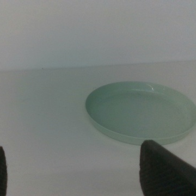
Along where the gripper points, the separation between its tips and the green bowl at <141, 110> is 0.297 meters.
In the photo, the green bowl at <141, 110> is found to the right of the gripper.
